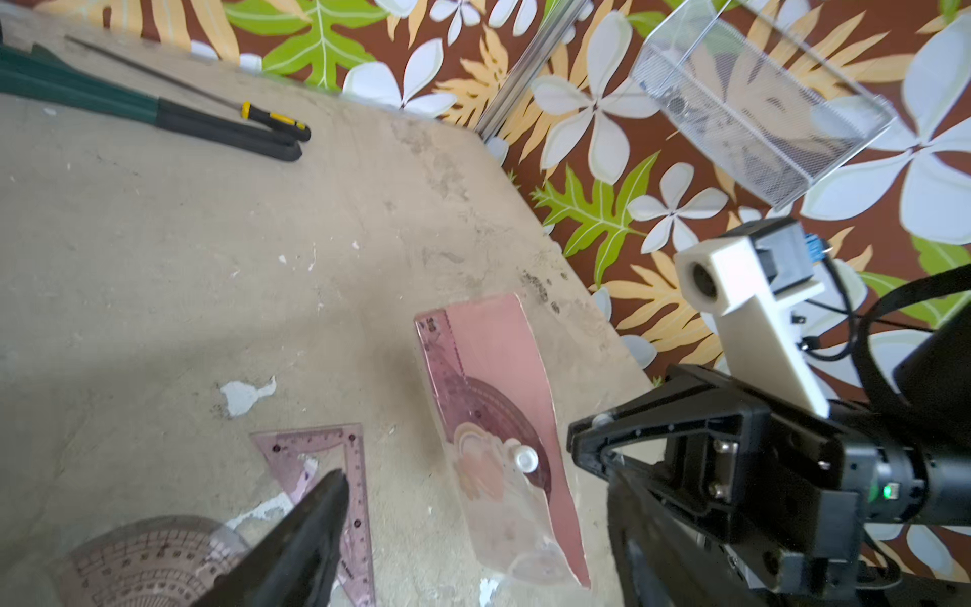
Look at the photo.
Input: If a vertical crop line were drawn between the pink set square at (337, 452) and the half-round protractor at (142, 556), which side, right or left, should you keep to retain the pink set square at (337, 452)?
Output: Right
Input: Which piece, right or left, would the pink set square at (337, 452) land in if the picture were sliced top to bottom at a point between the pink set square at (337, 452) and the half-round protractor at (142, 556)?
Output: Right
Input: In pixel coordinates with the origin at the top-left and y increasing downward, which has the larger y value: the pink set square at (337, 452) or the half-round protractor at (142, 556)?
Output: The half-round protractor
